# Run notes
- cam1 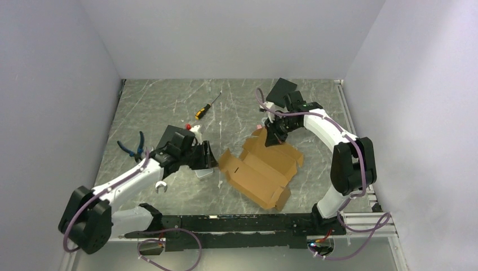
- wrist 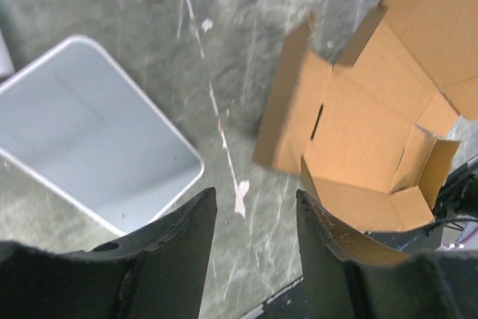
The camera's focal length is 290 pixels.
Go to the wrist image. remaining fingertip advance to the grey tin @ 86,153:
0.8 inches
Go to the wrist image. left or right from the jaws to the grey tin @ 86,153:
Left
